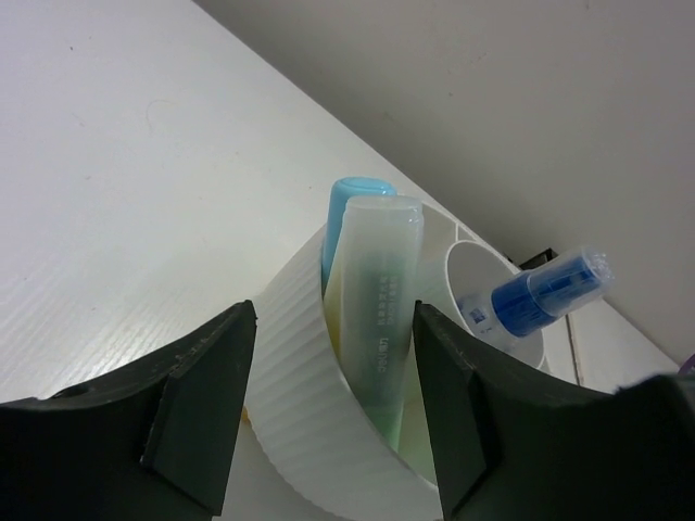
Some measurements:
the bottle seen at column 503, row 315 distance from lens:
17.4 centimeters
